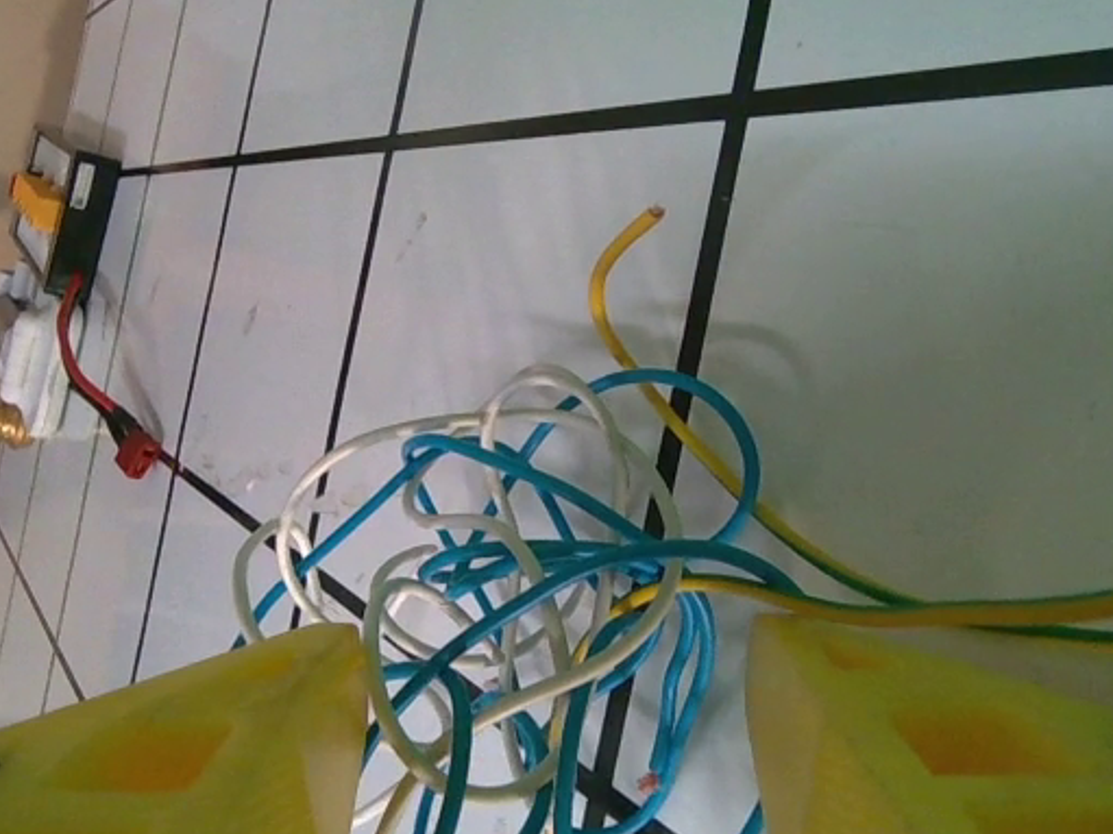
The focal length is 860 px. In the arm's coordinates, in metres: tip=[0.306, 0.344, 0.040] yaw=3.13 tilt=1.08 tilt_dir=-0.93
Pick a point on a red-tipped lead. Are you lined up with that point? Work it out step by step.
Red-tipped lead: pixel (96, 401)
Spot straight below the gripper: (611, 663)
Error right in the image ≈ -0.261 m
Error up in the image ≈ 0.086 m
Image right, in the arm's axes = (cos(yaw), sin(yaw)) = (cos(3.13), sin(3.13)) = (-1.000, 0.012)
Image up, in the arm's axes = (-sin(yaw), cos(yaw)) = (-0.012, -1.000)
Move = error right * image right + error up * image up = -0.261 * (-1.000, 0.012) + 0.086 * (-0.012, -1.000) = (0.260, -0.089) m
New position = tip + move = (0.306, 0.344) + (0.260, -0.089) = (0.566, 0.255) m
Distance to move = sqrt(0.260^2 + (-0.089)^2) = 0.275 m
Lined up (within 0.02 m)? 0.275 >= 0.02, so no
